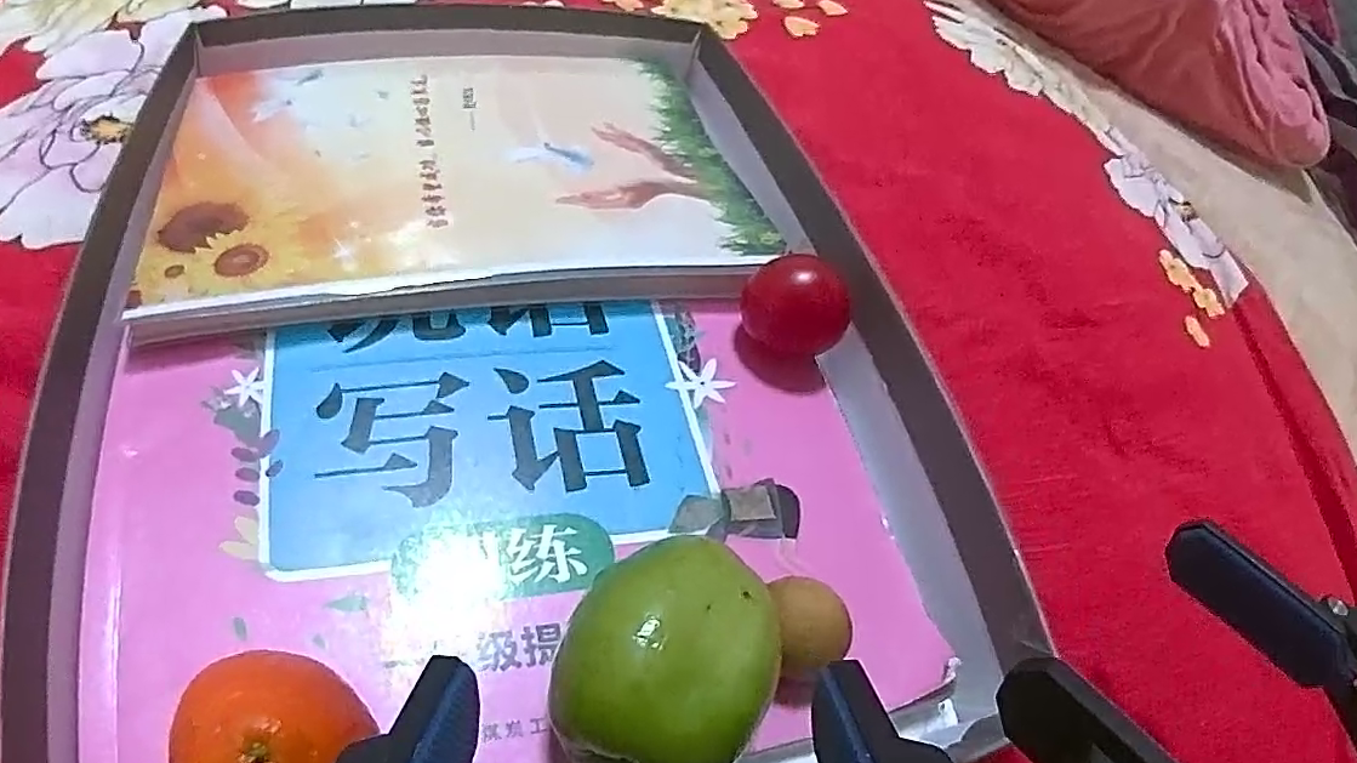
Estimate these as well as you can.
Question: If the aim is to nudge the orange at x=258, y=732 so it ends up nearer the green fruit at x=670, y=655, should the gripper contact the orange at x=258, y=732 on its right or left side from the camera's perspective?
(1) right
(2) left
Answer: (2) left

Question: Suppose the orange at x=258, y=732 is centered in the frame; which way should the camera turn to center the green fruit at x=670, y=655 instead, right or left?
(1) right
(2) left
Answer: (1) right

Question: Moving at the same steady speed straight from the camera, which could the gripper reach first, the orange at x=258, y=732 or the red tomato at x=791, y=299?
(1) the orange
(2) the red tomato
Answer: (1) the orange

Question: Stretching a string straight from the camera to each, which of the orange at x=258, y=732 or the red tomato at x=791, y=299 needs less string?
(1) the red tomato
(2) the orange
Answer: (2) the orange

